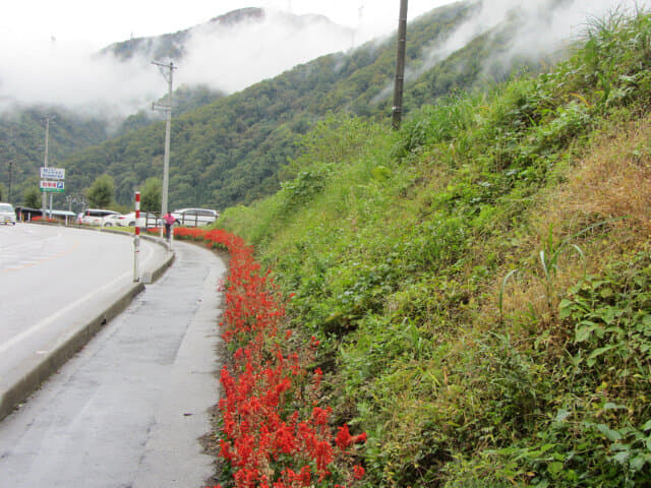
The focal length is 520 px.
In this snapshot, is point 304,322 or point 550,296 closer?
point 550,296

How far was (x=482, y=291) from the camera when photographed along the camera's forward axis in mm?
4117

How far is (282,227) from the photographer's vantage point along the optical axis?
1525 cm

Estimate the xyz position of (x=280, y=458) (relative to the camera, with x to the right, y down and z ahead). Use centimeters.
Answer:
(-25, 119, 292)

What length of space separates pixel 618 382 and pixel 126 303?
784 cm

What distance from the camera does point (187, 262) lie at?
688 inches

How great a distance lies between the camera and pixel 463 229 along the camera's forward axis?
204 inches

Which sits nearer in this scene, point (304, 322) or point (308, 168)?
point (304, 322)

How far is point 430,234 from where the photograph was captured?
5.44 metres

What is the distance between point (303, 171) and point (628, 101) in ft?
37.6

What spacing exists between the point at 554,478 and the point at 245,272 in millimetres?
6253

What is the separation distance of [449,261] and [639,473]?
2.87 m

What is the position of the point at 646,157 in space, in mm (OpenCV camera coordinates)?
(2442, -662, 3990)

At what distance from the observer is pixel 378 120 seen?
1980 cm

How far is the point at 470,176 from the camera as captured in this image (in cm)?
611

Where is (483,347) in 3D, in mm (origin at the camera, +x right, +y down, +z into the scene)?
(966, 631, 3203)

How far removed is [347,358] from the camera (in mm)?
4164

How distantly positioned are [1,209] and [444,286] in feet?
163

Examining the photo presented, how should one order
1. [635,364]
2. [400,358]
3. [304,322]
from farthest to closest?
1. [304,322]
2. [400,358]
3. [635,364]

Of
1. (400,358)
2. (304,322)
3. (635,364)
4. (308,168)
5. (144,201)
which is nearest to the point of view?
(635,364)

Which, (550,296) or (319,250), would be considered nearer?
(550,296)

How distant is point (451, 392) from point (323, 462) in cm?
92

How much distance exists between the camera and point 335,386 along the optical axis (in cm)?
418
